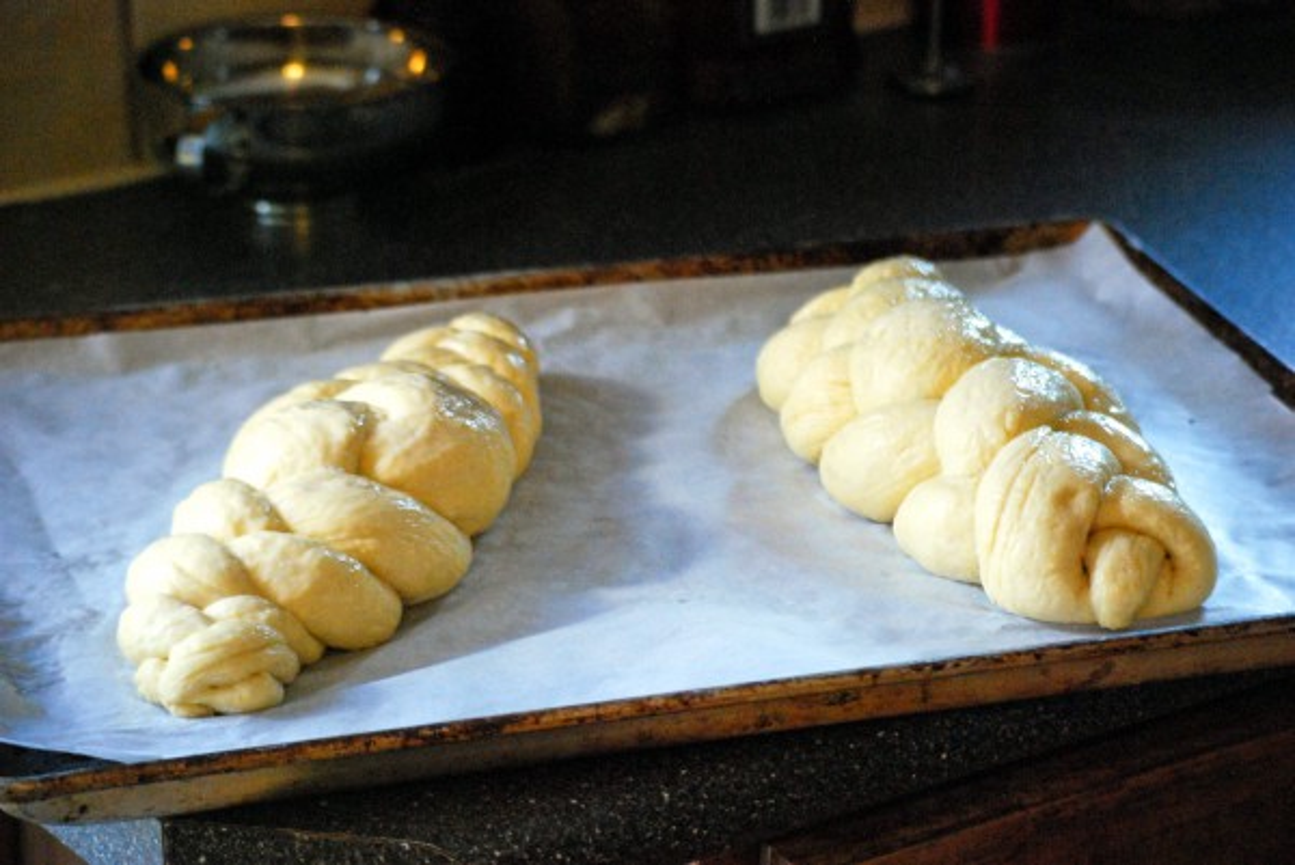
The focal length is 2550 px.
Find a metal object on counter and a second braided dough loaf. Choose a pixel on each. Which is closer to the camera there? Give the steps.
Metal object on counter: pixel (296, 104), depth ≈ 115.8 cm
Second braided dough loaf: pixel (985, 451), depth ≈ 89.7 cm
Depths: 89.7 < 115.8
Closer to the camera: second braided dough loaf
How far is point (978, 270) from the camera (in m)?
1.112
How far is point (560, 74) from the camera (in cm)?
124.5
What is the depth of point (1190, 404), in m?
1.002
